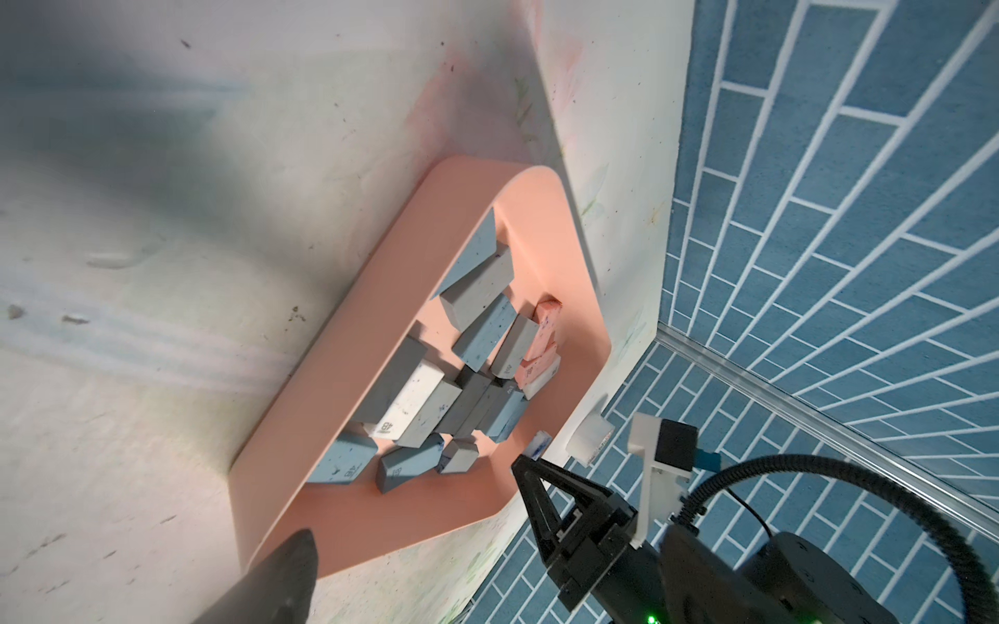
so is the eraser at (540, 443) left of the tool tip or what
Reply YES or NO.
NO.
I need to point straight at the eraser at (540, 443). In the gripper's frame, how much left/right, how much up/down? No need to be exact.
0.05 m right; 0.15 m down.
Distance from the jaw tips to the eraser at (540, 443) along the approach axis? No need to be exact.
0.19 m.
